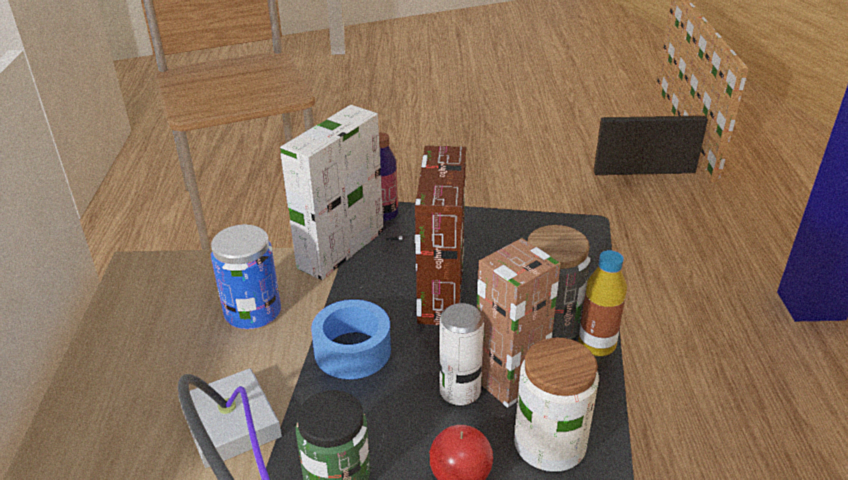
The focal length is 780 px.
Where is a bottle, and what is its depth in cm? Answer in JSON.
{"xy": [603, 305], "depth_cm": 101.4}
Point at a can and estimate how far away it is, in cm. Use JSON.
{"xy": [461, 353], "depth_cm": 93.8}
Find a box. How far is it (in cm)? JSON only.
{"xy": [333, 190], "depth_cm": 114.9}
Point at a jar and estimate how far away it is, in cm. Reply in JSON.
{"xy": [246, 276], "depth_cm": 105.5}
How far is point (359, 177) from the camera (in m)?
1.195
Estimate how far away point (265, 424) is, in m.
0.935
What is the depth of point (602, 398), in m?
1.005
